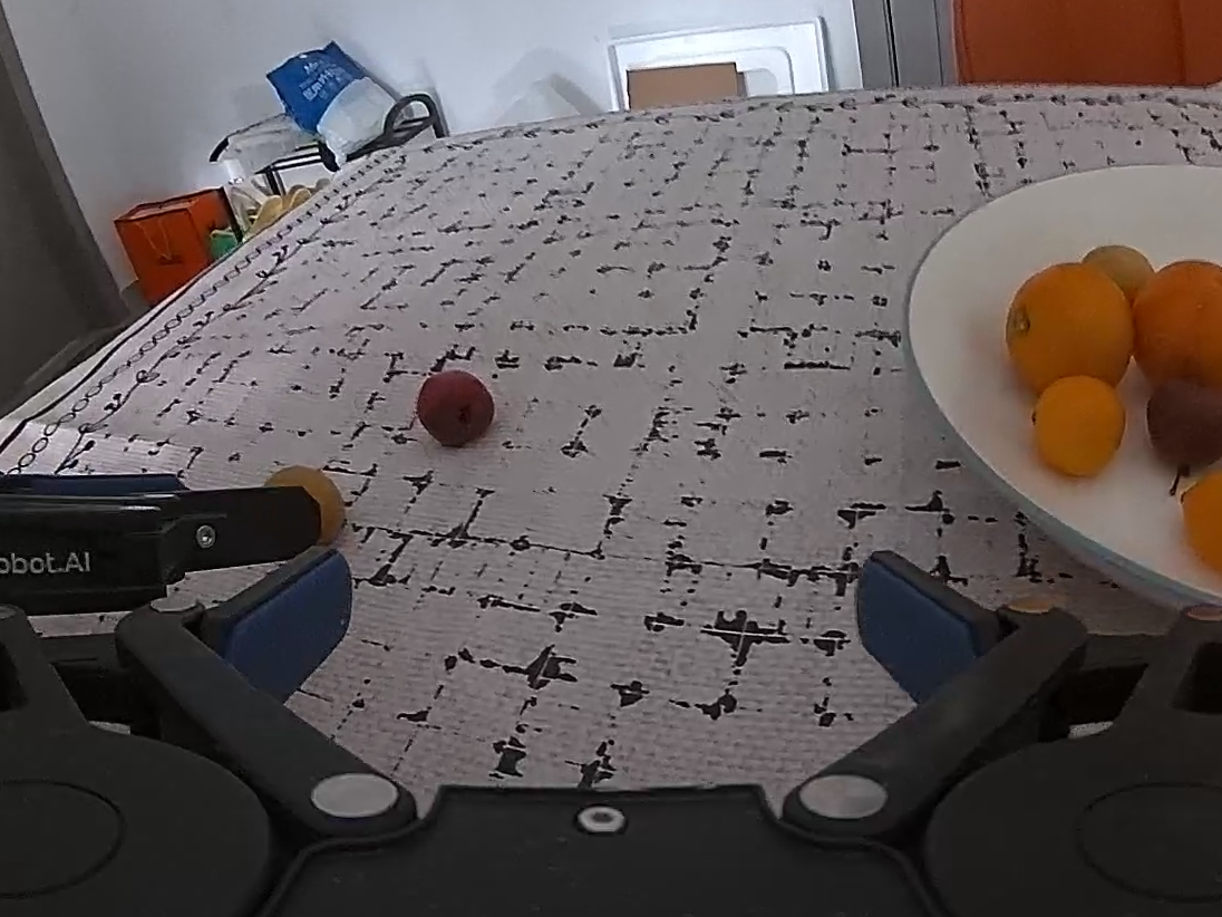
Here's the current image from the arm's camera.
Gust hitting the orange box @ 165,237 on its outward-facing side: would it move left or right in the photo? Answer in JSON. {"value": "right"}
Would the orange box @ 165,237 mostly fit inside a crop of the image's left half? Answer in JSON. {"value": "yes"}
